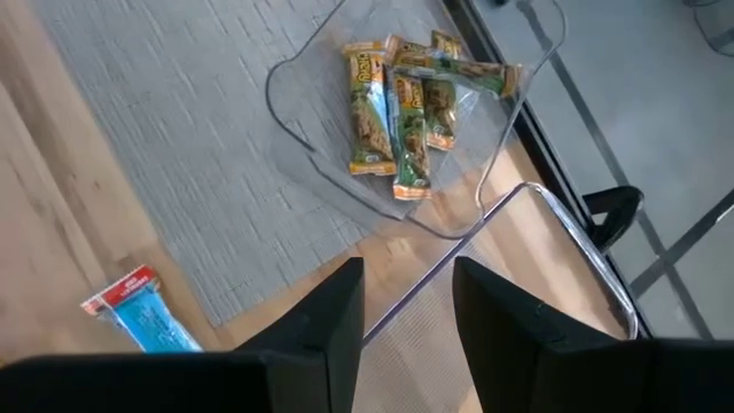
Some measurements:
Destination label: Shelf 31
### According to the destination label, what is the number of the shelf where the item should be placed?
The item should be placed on shelf 31.

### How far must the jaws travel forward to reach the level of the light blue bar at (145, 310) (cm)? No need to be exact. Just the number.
11

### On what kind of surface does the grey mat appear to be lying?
The grey mat appears to be lying on a light brown surface with a wood-like appearance.

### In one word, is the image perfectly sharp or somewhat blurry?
Blurry

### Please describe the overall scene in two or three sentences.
The view looks down on a clear container holding several wrapped bars, which rests partly over a grey textured mat. A blue and red package lies on the wood-look surface at the lower left, and a metal-rimmed mesh basket or tray is near the lower right. The black fingers of a gripper extend into the view from the bottom edge.

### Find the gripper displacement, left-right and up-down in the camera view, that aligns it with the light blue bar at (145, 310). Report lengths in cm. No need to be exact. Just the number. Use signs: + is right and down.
[-16, +10]

